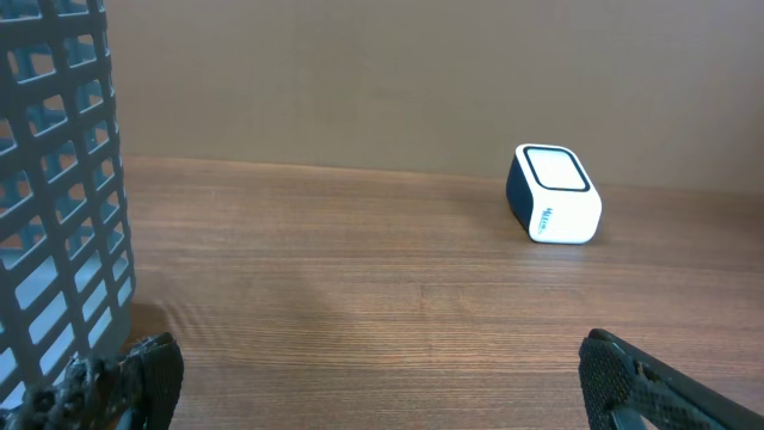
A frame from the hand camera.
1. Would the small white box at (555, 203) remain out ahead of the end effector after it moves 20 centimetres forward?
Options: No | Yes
Yes
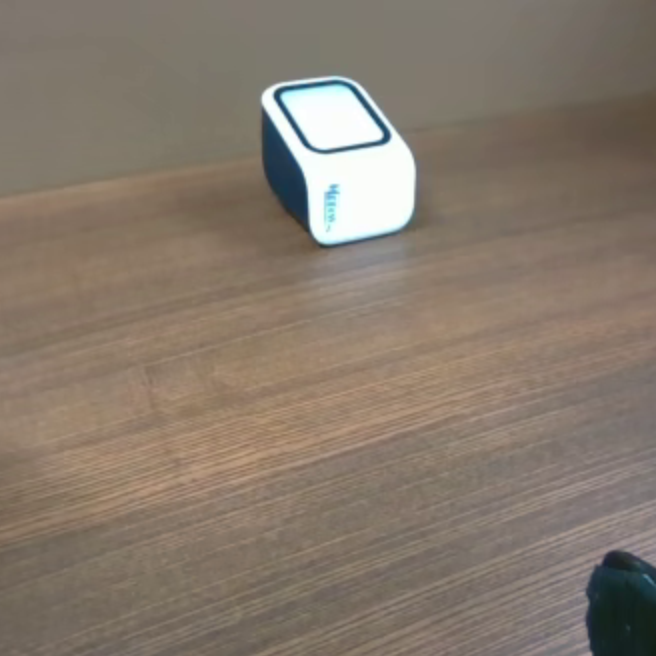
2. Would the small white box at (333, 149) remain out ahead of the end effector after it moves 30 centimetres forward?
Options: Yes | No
Yes
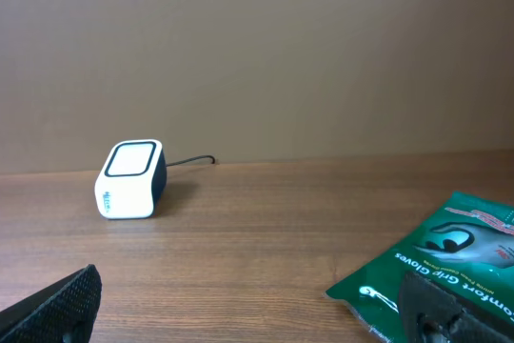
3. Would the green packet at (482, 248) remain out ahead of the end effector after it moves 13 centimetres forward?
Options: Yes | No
Yes
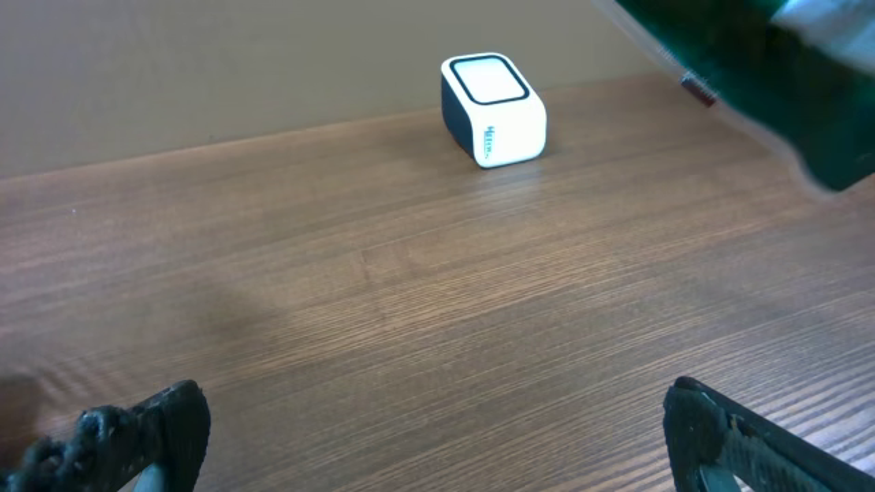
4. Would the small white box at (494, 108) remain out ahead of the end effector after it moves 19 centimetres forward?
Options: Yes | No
Yes
